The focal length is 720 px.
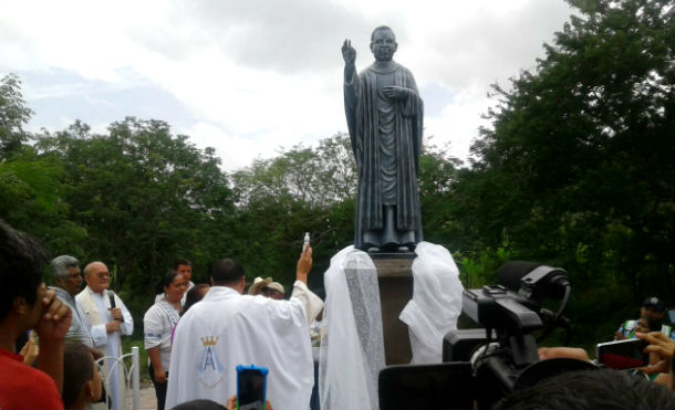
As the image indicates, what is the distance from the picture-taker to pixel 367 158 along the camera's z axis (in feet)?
23.1

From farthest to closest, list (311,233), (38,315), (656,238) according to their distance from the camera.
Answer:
(311,233) > (656,238) > (38,315)

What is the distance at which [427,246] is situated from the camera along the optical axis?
6.73 meters

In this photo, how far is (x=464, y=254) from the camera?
65.8 ft

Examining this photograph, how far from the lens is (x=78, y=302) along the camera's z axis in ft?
19.1

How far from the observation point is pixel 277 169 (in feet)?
110

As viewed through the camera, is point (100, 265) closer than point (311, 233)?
Yes

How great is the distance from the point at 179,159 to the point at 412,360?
57.3 feet

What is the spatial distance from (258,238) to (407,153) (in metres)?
17.7

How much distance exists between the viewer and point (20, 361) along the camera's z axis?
80.3 inches

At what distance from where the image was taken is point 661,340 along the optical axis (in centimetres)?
225

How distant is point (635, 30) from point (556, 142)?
2626 mm

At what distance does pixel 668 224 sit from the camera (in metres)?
13.4

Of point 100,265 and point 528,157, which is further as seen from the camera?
point 528,157

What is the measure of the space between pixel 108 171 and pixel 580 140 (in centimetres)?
1346

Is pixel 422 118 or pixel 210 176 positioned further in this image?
pixel 210 176

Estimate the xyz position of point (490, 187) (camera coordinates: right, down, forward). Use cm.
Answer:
(325, -38, 1521)

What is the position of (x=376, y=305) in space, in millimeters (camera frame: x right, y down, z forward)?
(338, 867, 6172)

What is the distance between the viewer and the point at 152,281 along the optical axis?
21.8 m

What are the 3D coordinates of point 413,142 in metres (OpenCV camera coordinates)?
(0.75, -0.62, 7.07)

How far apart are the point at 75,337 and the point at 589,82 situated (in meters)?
11.6

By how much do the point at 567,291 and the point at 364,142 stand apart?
5.53 m

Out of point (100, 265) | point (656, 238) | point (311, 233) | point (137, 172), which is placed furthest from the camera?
point (311, 233)
